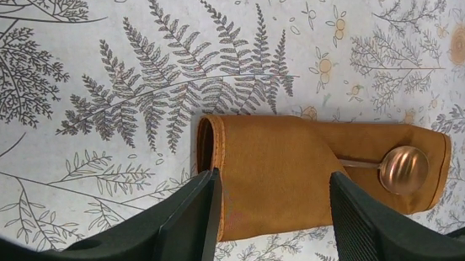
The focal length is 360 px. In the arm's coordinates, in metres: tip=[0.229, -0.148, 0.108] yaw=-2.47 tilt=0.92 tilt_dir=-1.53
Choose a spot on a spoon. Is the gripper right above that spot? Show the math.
Spoon: at (403, 167)
Going straight down, the gripper lands at: (177, 137)
Error right in the picture ≈ 0.208 m
Error up in the picture ≈ -0.049 m
Picture right, in the arm's axes = (cos(yaw), sin(yaw)) = (cos(-2.47), sin(-2.47)) = (-0.783, -0.622)
Picture up, in the arm's axes = (-sin(yaw), cos(yaw)) = (0.622, -0.783)
Move = error right × picture right + error up × picture up = 0.208 × (-0.783, -0.622) + (-0.049) × (0.622, -0.783) = (-0.193, -0.091) m
Target = tip + move = (0.229, -0.148) + (-0.193, -0.091) = (0.036, -0.239) m
Length of the move = √((-0.193)² + (-0.091)²) = 0.213 m
Lined up (within 0.02 m)? 0.213 ≥ 0.02, so no
